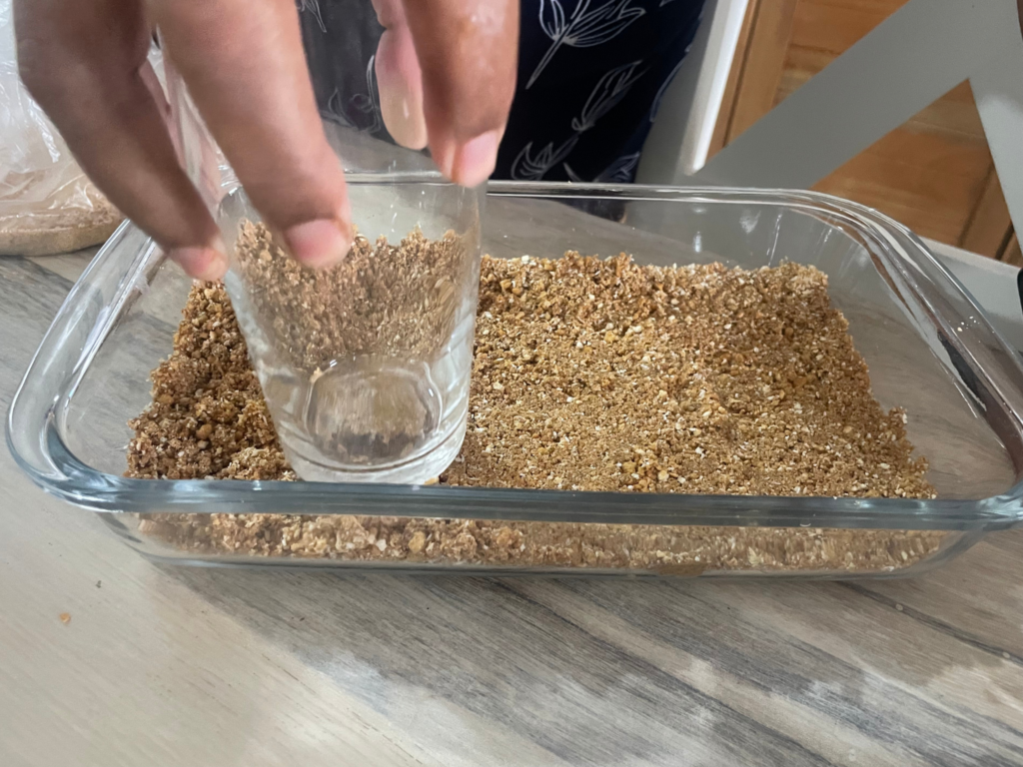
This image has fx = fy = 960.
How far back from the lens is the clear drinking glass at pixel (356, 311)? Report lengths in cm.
roughly 24.3 centimetres
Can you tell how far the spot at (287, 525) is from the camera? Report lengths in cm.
roughly 24.0 centimetres
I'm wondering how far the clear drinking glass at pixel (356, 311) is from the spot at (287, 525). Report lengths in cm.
roughly 5.7 centimetres
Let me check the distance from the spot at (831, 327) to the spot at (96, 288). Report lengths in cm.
roughly 23.2 centimetres
